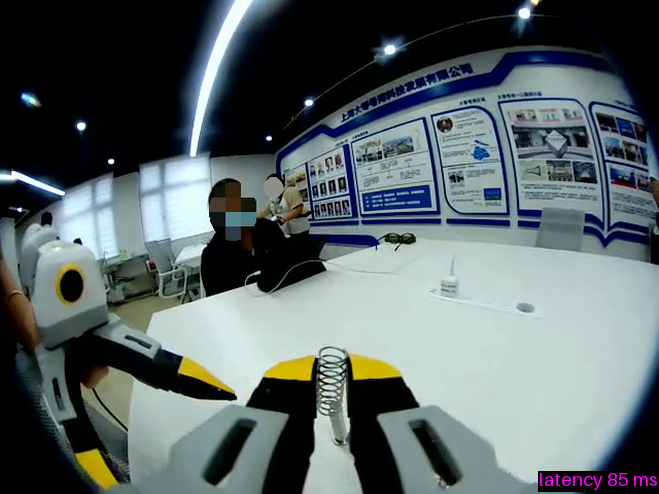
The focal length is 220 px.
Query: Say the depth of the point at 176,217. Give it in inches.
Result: ~135.0 inches
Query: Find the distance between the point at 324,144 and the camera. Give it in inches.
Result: ~123.1 inches
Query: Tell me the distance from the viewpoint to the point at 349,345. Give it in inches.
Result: ~11.9 inches
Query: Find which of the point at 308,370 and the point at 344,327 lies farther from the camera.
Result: the point at 344,327
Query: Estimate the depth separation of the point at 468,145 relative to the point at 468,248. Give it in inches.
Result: ~31.9 inches
